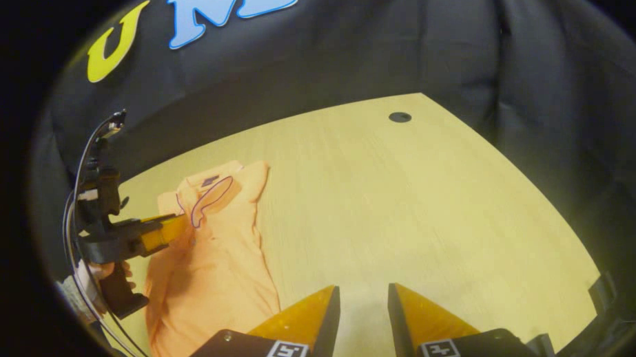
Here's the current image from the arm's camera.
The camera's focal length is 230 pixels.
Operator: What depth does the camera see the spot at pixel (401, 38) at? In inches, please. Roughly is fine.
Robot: Around 19 in.
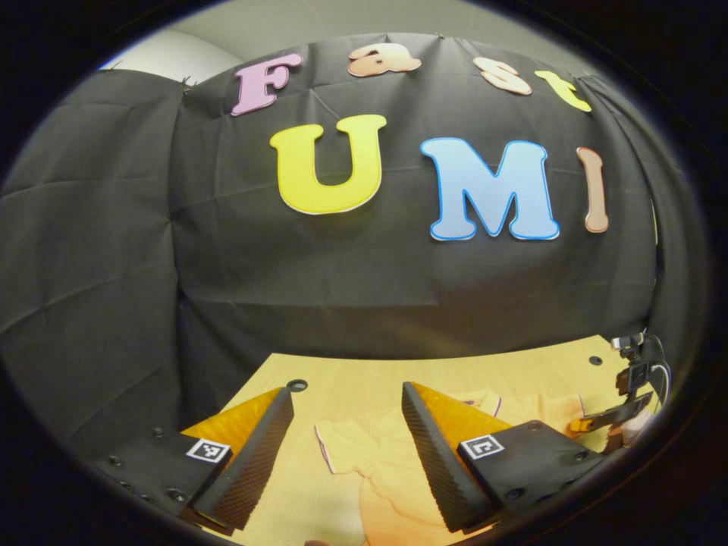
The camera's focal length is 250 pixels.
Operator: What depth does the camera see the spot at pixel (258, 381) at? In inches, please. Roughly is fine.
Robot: Around 22 in.
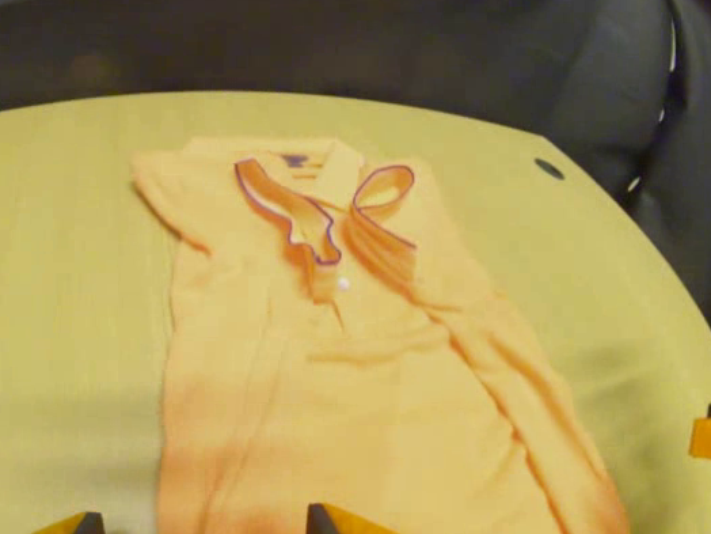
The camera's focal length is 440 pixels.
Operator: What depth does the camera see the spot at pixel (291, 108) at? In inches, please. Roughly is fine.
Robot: Around 21 in.
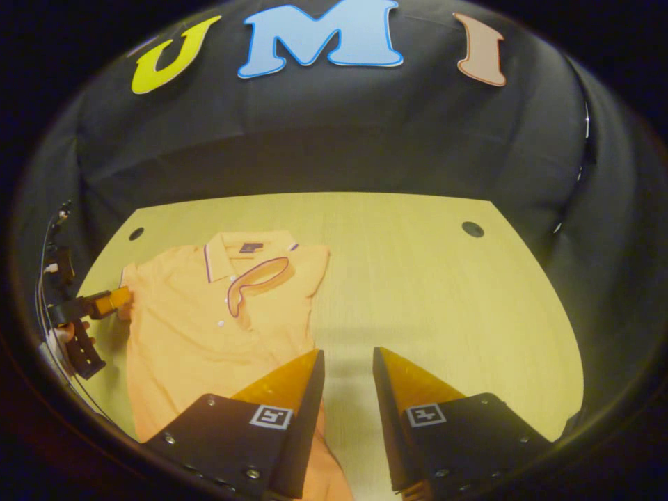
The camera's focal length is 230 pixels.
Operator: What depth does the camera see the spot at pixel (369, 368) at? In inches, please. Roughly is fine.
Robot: Around 9 in.
